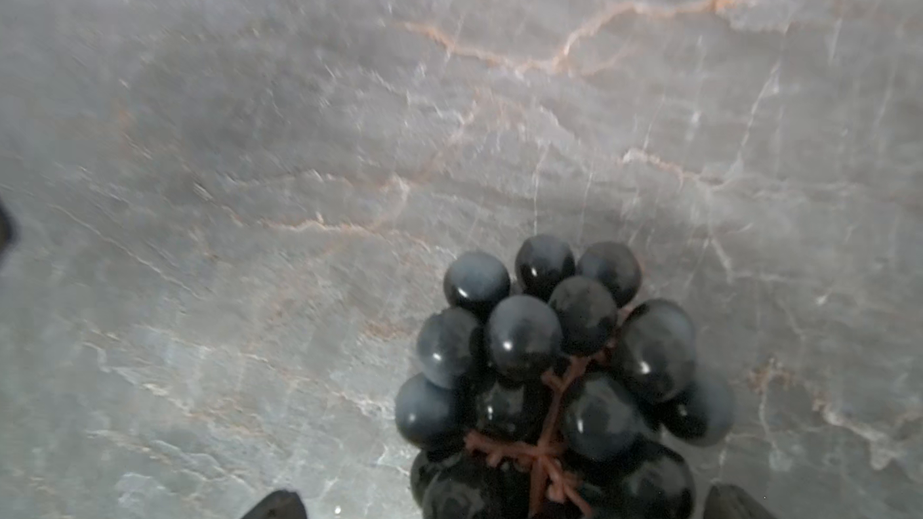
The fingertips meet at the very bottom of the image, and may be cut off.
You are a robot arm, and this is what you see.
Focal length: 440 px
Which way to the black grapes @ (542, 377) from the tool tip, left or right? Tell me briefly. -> Right.
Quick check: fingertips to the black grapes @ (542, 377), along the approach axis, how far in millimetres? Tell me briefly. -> Still 21 mm.
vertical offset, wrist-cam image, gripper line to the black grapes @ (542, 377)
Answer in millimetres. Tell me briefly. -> 16 mm up.
